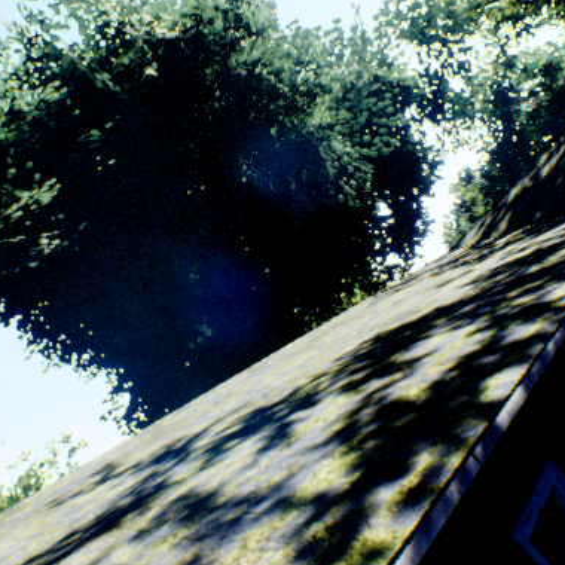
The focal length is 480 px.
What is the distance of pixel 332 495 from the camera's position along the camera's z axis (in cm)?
243

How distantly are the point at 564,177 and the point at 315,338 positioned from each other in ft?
25.1

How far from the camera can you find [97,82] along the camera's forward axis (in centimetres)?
1574

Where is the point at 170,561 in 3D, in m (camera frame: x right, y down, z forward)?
(-0.58, 1.39, 2.56)

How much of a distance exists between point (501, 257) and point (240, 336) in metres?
15.1

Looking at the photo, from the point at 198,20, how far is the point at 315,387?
15717mm

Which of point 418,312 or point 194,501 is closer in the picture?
point 194,501

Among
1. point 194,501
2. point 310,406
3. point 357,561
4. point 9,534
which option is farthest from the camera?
point 9,534

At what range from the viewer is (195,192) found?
50.4ft

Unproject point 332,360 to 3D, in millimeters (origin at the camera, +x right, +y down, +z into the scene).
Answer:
(607, 947, 6254)

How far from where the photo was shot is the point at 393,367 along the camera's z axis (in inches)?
171

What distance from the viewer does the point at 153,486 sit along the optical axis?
166 inches

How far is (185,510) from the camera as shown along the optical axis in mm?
3225

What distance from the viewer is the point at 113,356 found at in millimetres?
23213

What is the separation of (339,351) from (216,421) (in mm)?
1898

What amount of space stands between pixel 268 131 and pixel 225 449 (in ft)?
45.8

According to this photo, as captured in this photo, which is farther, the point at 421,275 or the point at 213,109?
the point at 213,109

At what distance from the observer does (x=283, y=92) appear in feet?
53.3

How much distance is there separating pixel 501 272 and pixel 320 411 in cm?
396

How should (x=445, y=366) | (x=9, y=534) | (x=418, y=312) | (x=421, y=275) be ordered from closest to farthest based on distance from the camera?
(x=445, y=366) → (x=9, y=534) → (x=418, y=312) → (x=421, y=275)

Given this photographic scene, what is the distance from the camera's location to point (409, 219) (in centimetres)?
2513

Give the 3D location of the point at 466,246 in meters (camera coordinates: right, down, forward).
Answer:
(5.86, -1.26, 15.78)
